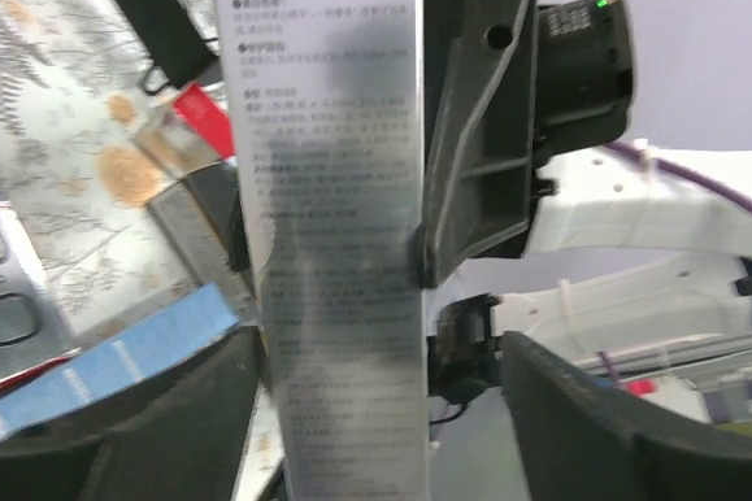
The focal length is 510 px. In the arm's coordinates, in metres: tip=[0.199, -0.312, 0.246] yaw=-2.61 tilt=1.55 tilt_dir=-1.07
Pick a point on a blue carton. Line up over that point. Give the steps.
Blue carton: pixel (191, 325)
Going straight down, the gripper lands at: (12, 470)
Offset right in the picture ~ 0.048 m
Offset up in the picture ~ 0.096 m
Picture right, in the arm's axes = (cos(yaw), sin(yaw)) = (cos(-2.61), sin(-2.61)) = (-0.862, -0.507)
Picture up, in the arm's axes = (-sin(yaw), cos(yaw)) = (0.507, -0.862)
Move = offset right * picture right + offset up * picture up = 0.048 * (-0.862, -0.507) + 0.096 * (0.507, -0.862) = (0.007, -0.107) m
Goal = tip + move = (0.199, -0.312) + (0.007, -0.107) = (0.206, -0.419) m
Length of the move = sqrt(0.007**2 + (-0.107)**2) = 0.107 m
Already lined up (within 0.02 m)? 0.107 >= 0.02, so no
